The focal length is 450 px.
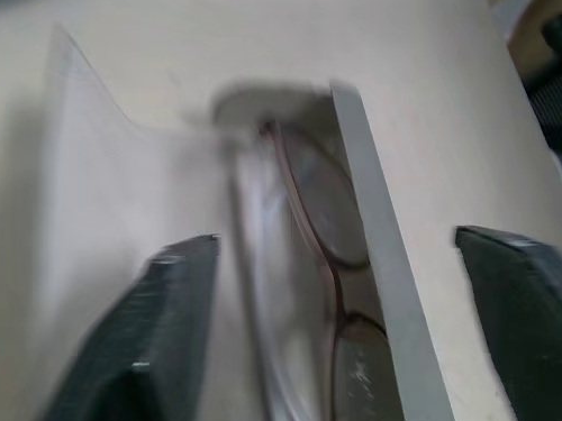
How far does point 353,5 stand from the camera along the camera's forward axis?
22.6 centimetres

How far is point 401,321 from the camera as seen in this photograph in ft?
0.360

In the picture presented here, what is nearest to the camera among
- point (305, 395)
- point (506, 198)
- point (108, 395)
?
point (108, 395)

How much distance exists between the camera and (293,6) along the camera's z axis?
0.212 metres

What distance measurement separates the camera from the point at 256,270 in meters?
0.138

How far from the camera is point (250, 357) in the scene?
0.421 ft

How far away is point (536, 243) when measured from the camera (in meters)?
0.081

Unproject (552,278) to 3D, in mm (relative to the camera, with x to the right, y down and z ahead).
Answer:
(44, 11, 71)

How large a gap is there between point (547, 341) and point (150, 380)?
61 mm

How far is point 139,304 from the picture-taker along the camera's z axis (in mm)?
72

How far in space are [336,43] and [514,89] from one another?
9.7cm

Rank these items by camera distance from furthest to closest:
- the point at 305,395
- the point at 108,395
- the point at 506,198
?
1. the point at 506,198
2. the point at 305,395
3. the point at 108,395

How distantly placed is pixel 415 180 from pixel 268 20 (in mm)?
100

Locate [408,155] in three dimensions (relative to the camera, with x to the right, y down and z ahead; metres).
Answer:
(0.053, -0.023, 0.182)

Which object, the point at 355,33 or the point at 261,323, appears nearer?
the point at 261,323

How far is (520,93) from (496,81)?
0.048 ft

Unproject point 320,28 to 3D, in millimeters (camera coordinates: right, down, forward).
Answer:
(19, -88, 211)

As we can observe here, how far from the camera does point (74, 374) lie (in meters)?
0.062

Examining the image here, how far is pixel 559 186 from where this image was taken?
196 mm

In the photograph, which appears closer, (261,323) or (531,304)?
(531,304)

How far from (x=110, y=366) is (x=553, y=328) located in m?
0.066

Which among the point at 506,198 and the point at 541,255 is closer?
the point at 541,255

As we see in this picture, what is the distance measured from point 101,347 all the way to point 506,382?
71 millimetres
